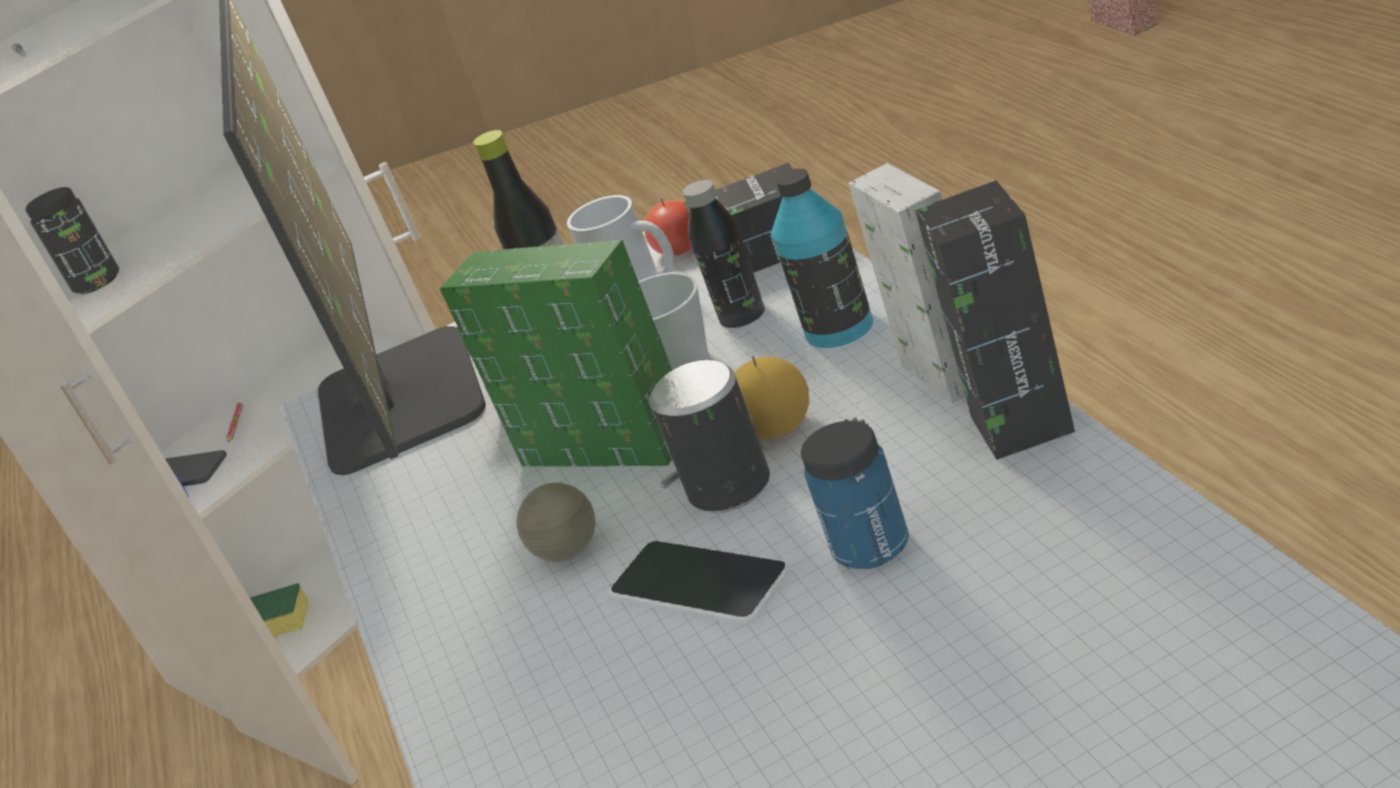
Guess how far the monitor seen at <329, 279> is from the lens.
1.45 meters.
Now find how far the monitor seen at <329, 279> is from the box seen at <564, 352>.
0.25 meters.
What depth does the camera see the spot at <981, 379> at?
1.22 meters.
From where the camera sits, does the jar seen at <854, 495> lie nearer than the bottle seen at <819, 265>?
Yes.
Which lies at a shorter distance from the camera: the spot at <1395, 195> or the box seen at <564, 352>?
The box seen at <564, 352>.
